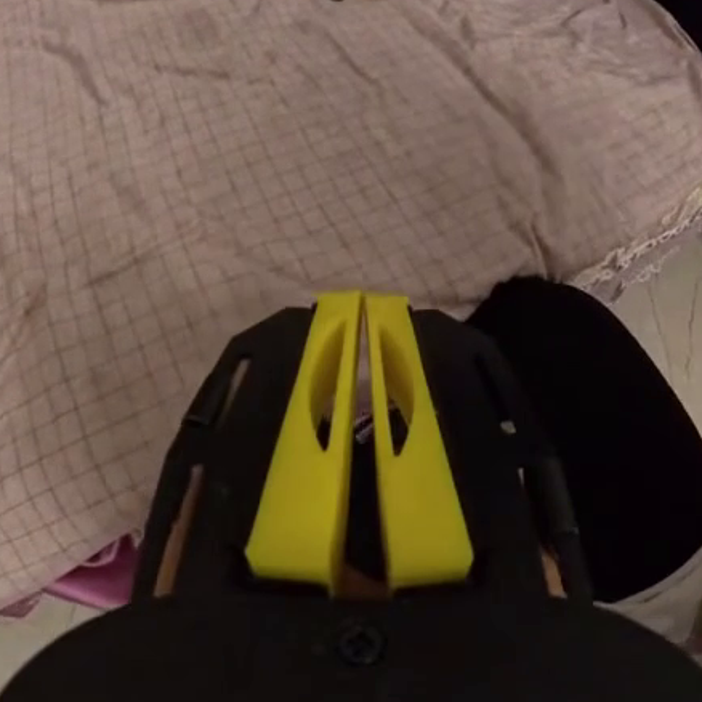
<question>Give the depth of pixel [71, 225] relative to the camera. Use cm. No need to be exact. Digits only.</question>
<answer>83</answer>
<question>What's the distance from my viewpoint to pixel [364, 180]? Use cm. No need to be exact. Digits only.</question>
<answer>93</answer>
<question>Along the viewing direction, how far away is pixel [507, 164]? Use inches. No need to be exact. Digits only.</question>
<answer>40</answer>
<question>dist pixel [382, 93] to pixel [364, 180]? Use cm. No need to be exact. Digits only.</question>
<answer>30</answer>
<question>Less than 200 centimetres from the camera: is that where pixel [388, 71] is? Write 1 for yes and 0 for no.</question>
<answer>1</answer>
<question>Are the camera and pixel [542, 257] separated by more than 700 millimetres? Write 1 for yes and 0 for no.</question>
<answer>1</answer>
